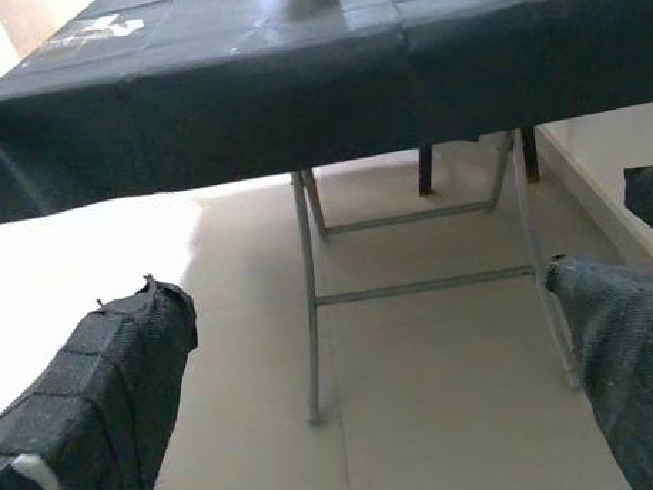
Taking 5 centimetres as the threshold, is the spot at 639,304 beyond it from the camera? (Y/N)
Y
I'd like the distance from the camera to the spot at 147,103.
47.5 centimetres
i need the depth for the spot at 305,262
100.8 centimetres
